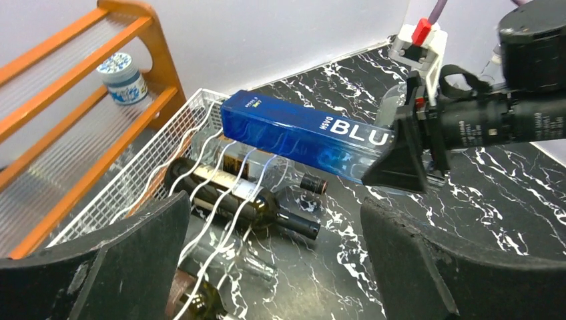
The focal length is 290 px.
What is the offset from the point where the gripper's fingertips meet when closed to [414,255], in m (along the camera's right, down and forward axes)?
(0.046, 0.012, -0.059)

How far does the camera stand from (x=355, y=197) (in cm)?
57.2

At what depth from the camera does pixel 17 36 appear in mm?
499

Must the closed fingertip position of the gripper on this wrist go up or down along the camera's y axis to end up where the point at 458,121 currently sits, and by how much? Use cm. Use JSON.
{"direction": "up", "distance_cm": 5.9}

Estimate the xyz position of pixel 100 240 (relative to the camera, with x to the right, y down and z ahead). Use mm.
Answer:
(-51, 22, 83)

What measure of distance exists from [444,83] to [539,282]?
0.956 feet

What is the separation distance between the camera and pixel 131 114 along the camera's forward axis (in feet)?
1.72

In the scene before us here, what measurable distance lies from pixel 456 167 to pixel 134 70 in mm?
663

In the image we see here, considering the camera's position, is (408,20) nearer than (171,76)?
No

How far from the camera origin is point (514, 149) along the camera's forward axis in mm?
636

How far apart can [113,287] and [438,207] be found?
596 millimetres

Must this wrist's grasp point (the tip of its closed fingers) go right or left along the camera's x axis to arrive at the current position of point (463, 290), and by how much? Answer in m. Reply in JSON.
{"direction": "right", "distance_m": 0.046}

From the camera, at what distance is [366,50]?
88.7cm

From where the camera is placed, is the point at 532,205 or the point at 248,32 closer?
the point at 532,205

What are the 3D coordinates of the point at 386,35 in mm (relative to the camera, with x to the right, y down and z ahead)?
(349, -410, 917)

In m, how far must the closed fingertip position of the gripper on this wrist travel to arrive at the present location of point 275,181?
0.40

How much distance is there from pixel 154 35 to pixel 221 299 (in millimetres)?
443

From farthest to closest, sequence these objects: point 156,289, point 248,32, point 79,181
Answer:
point 248,32, point 79,181, point 156,289

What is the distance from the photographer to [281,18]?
2.322 feet

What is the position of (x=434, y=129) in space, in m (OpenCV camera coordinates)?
(0.155, -0.034, 0.283)

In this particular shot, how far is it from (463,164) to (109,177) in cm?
72.0

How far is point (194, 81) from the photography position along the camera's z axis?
0.72 meters

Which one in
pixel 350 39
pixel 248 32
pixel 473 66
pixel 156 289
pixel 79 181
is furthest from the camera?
pixel 350 39

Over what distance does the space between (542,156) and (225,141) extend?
2.239 ft

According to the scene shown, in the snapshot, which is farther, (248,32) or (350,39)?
(350,39)

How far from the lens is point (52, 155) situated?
473 millimetres

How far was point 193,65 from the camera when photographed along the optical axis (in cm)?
68.9
